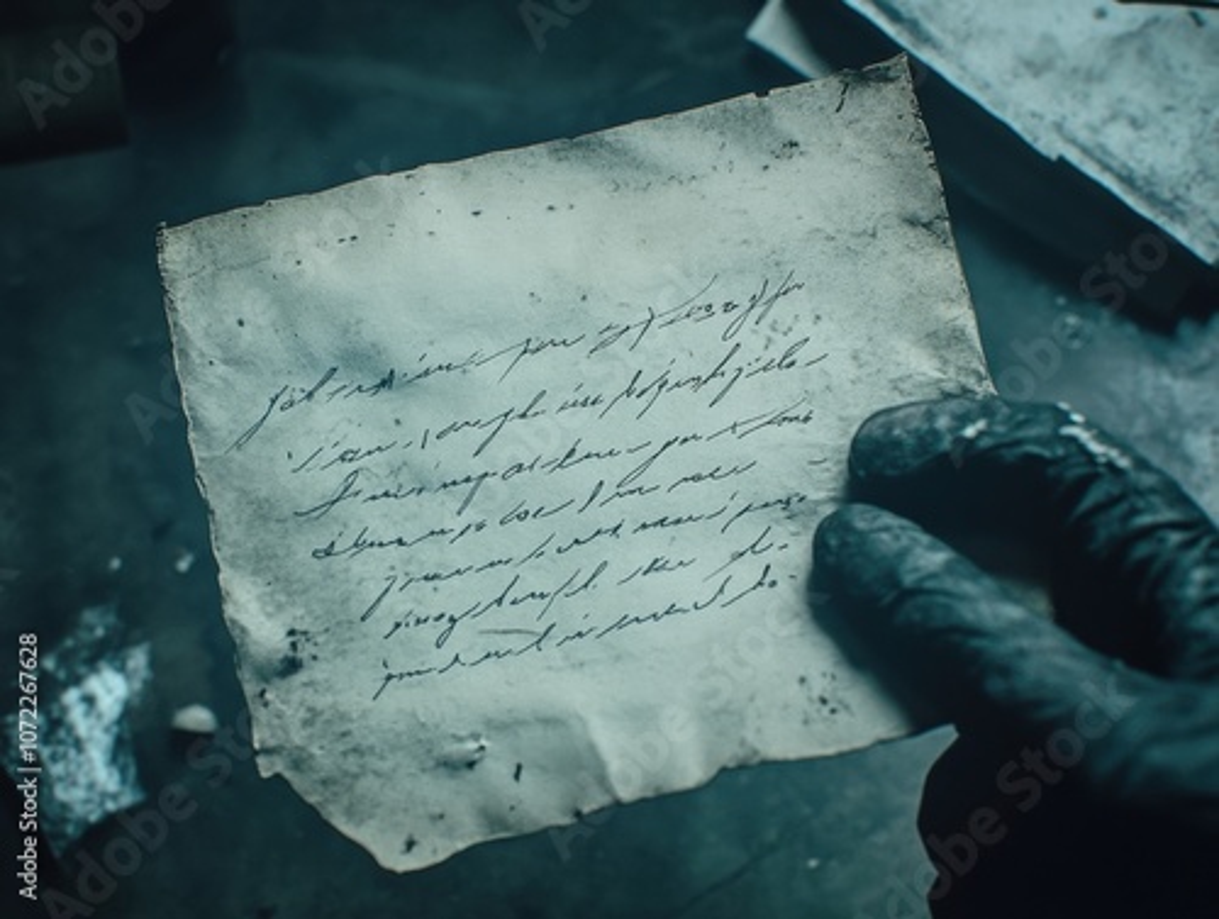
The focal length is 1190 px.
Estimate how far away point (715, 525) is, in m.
0.210
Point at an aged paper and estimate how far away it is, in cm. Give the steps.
Position in the image: (557, 457)
Edge pixels: (257, 727), (922, 127)
Size in pixels = √((922 − 257)² + (727 − 127)²) = 896 px
Real size ≈ 16.0 cm
Distance = focal length × real size / size in pixels = 1190 × 16.0 / 896 = 21.2 cm
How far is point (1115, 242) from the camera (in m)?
0.239
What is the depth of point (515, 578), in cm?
21.0
